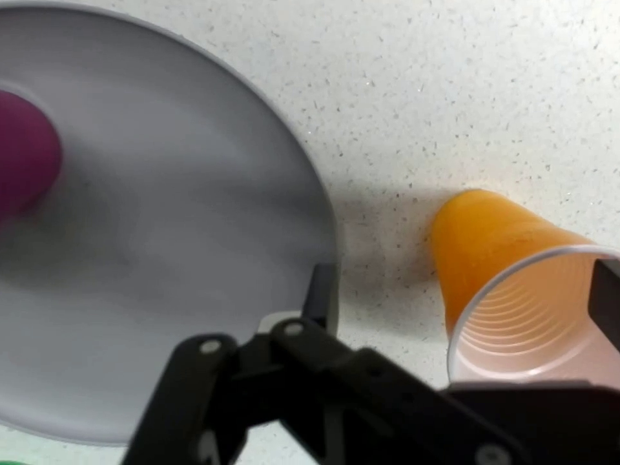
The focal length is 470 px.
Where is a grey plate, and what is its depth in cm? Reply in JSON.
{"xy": [172, 243], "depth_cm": 27.4}
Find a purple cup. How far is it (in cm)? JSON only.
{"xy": [8, 137], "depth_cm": 20.5}
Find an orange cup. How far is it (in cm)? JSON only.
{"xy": [513, 262], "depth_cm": 17.5}
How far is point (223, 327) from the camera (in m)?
0.30
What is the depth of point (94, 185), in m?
0.26
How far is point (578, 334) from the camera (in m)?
0.24
